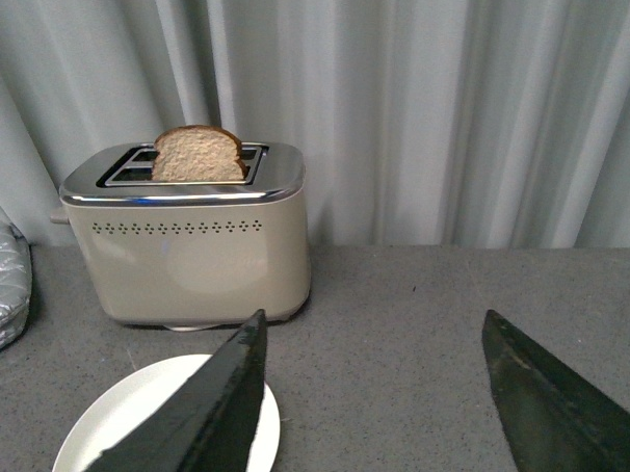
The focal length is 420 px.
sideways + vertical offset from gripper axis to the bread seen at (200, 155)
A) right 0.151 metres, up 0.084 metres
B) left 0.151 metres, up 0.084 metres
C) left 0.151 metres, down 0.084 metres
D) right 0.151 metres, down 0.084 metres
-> C
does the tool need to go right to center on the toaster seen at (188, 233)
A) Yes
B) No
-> B
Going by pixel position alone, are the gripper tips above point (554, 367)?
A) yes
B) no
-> A
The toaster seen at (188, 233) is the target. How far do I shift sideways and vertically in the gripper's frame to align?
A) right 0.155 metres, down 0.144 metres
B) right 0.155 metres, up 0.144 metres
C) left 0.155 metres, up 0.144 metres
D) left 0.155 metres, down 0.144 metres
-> D
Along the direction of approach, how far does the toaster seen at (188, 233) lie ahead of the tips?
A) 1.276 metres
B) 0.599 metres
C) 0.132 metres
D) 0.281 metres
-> D
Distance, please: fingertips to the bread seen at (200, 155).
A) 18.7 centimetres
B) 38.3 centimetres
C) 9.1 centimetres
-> B
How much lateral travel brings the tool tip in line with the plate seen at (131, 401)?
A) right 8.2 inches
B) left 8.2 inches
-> B
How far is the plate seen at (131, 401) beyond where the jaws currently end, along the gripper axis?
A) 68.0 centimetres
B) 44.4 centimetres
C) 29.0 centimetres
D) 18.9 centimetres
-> D
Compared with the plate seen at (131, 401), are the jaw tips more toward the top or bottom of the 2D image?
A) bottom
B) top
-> B
